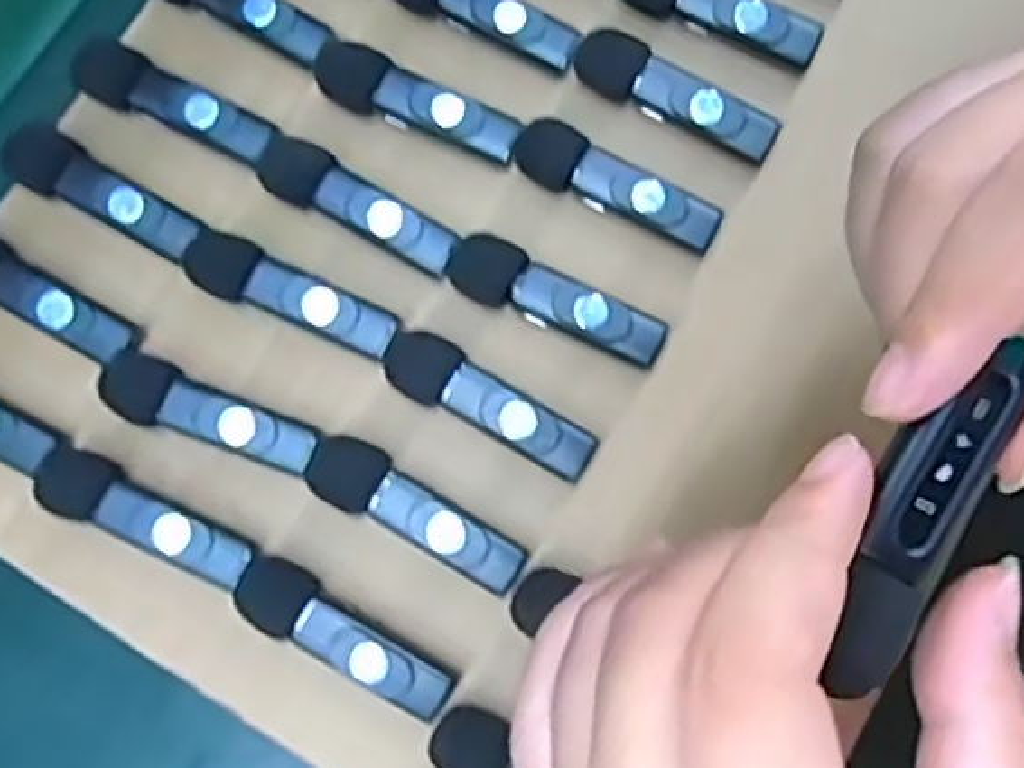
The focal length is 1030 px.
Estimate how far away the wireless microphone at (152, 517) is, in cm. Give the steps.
Opposite edges: (39, 467), (251, 563)
True span parallel to the image plane ≈ 6.6 cm
Span in pixels = √((251 − 39)² + (563 − 467)²) = 233 px
Distance from the camera = focal length × true span / span in pixels = 1030 × 6.6 / 233 = 29.2 cm
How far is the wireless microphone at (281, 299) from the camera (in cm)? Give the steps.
Opposite edges: (186, 249), (397, 335)
True span parallel to the image plane ≈ 6.7 cm
Span in pixels = √((397 − 186)² + (335 − 249)²) = 228 px
Distance from the camera = focal length × true span / span in pixels = 1030 × 6.7 / 228 = 30.3 cm
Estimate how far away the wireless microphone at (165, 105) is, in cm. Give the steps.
Opposite edges: (76, 55), (263, 157)
True span parallel to the image plane ≈ 6.6 cm
Span in pixels = √((263 − 76)² + (157 − 55)²) = 213 px
Distance from the camera = focal length × true span / span in pixels = 1030 × 6.6 / 213 = 31.9 cm
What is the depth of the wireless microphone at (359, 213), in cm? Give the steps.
Opposite edges: (263, 154), (452, 251)
True span parallel to the image plane ≈ 6.4 cm
Span in pixels = √((452 − 263)² + (251 − 154)²) = 212 px
Distance from the camera = focal length × true span / span in pixels = 1030 × 6.4 / 212 = 31.1 cm
